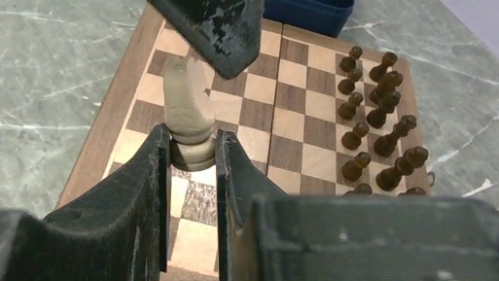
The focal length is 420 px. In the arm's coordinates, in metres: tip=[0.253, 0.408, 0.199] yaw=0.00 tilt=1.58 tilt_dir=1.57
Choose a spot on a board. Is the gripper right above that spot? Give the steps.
Board: pixel (277, 104)
Going straight down, the gripper lands at: (198, 141)
Offset right in the image ≈ 0.096 m
Offset up in the image ≈ 0.154 m
Image right, in the arm's axes = (cos(yaw), sin(yaw)) = (cos(0.00), sin(0.00)) = (1.000, 0.000)
Image up, in the arm's axes = (-sin(yaw), cos(yaw)) = (0.000, 1.000)
Move = offset right * image right + offset up * image up = 0.096 * (1.000, 0.000) + 0.154 * (0.000, 1.000) = (0.096, 0.154) m
Goal = tip + move = (0.253, 0.408) + (0.096, 0.154) = (0.349, 0.562) m
Distance to move = sqrt(0.096^2 + 0.154^2) = 0.181 m
Lined up (within 0.02 m)? 0.181 >= 0.02, so no
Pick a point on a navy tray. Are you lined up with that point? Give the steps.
Navy tray: pixel (308, 3)
Going straight down, the gripper lands at: (198, 141)
Offset right in the image ≈ 0.129 m
Offset up in the image ≈ 0.265 m
Image right, in the arm's axes = (cos(yaw), sin(yaw)) = (cos(0.00), sin(0.00)) = (1.000, 0.000)
Image up, in the arm's axes = (-sin(yaw), cos(yaw)) = (0.000, 1.000)
Move = offset right * image right + offset up * image up = 0.129 * (1.000, 0.000) + 0.265 * (0.000, 1.000) = (0.129, 0.265) m
Goal = tip + move = (0.253, 0.408) + (0.129, 0.265) = (0.382, 0.673) m
Distance to move = sqrt(0.129^2 + 0.265^2) = 0.295 m
Lined up (within 0.02 m)? 0.295 >= 0.02, so no
